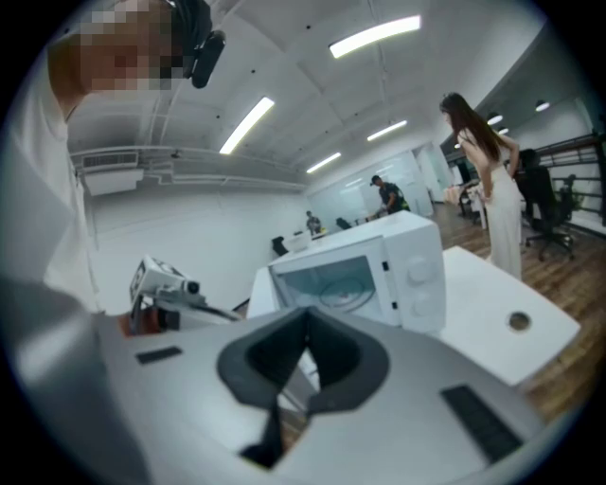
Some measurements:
distance from the point at <302, 189> to the point at <184, 164> (m)?

4.40 m.

What depth does the camera see the point at <184, 164> at (m)?

2.27 m.

The point at <420, 238> vs the point at <264, 111>, which is nearer the lens?

The point at <420, 238>.

